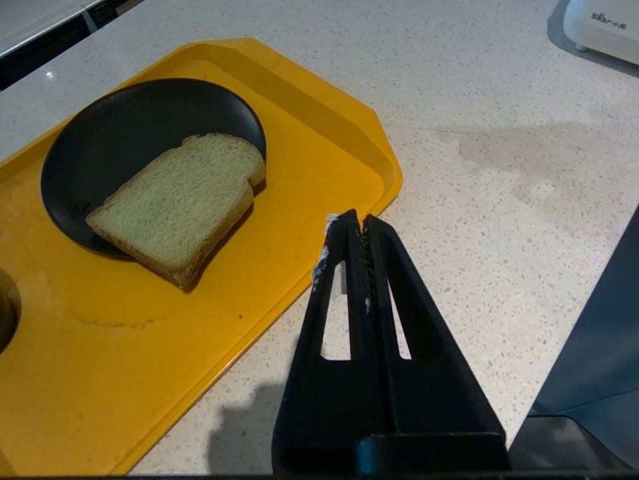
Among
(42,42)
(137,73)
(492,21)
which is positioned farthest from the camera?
(42,42)

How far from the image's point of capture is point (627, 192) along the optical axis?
15.39 inches

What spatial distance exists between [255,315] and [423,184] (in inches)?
7.56

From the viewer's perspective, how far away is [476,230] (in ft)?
1.228

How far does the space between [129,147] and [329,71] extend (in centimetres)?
22.4

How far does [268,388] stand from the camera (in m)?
0.312

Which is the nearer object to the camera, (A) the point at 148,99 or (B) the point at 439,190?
(B) the point at 439,190

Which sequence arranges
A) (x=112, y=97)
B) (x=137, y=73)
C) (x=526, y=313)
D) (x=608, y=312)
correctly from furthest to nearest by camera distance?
(x=608, y=312), (x=137, y=73), (x=112, y=97), (x=526, y=313)

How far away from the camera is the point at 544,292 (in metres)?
0.344

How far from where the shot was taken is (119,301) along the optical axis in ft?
1.131

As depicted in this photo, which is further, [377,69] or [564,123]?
[377,69]

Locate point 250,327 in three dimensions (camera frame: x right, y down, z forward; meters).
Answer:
(-0.053, 0.067, 0.332)

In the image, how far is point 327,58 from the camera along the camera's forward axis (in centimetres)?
48.8

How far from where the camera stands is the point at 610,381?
749mm

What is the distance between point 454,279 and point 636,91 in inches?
12.21

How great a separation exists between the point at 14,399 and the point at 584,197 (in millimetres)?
491

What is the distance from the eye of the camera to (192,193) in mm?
351

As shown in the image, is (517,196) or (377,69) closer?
(517,196)

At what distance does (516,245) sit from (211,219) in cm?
25.4

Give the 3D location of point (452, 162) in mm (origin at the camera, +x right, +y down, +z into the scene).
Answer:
(126, -74, 411)

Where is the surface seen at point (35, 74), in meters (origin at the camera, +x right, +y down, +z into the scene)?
(-0.322, -0.188, 0.490)

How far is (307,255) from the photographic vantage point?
1.187 feet

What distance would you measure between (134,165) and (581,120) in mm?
439
